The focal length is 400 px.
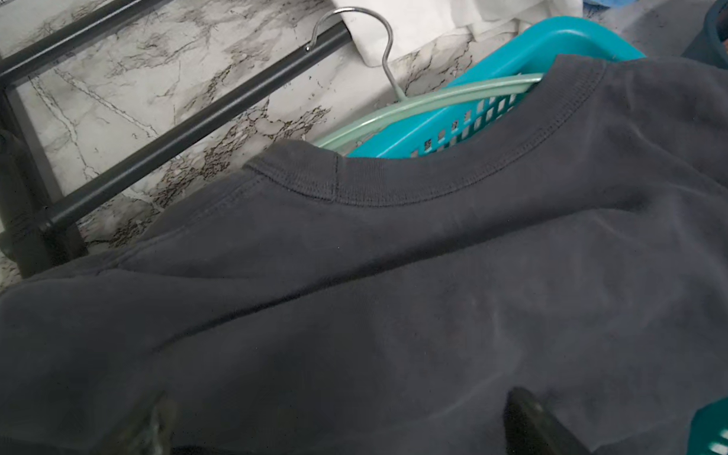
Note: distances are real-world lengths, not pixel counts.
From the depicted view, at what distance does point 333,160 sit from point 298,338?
0.081m

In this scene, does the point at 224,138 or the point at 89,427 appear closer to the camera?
the point at 89,427

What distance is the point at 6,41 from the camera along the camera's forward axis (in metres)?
0.345

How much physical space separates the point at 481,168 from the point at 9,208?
1.041ft

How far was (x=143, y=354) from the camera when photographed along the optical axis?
14.9 centimetres

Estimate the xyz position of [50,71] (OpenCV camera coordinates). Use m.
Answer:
(-0.295, -0.137, 0.333)

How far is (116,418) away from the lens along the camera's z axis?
84mm

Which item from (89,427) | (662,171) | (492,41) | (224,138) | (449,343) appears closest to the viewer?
(89,427)

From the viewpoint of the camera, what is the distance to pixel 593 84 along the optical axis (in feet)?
0.704

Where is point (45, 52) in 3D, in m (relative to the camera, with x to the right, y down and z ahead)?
(-0.289, -0.148, 0.320)

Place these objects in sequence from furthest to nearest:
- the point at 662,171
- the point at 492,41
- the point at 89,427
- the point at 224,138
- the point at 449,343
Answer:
the point at 492,41 > the point at 224,138 > the point at 662,171 > the point at 449,343 > the point at 89,427

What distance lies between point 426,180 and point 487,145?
0.126ft

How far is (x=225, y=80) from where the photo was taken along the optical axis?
13.46 inches

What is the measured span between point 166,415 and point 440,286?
116mm

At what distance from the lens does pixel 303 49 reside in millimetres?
315

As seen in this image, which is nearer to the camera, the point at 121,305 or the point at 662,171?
the point at 121,305

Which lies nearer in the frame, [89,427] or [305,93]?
[89,427]

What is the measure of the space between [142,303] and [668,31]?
0.474m

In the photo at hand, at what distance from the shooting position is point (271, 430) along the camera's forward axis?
154 millimetres

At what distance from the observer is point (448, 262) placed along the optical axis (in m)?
0.180

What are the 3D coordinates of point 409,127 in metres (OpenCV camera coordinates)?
(0.024, -0.052, 0.215)

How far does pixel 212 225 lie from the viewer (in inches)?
6.92

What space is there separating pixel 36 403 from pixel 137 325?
3.7 centimetres
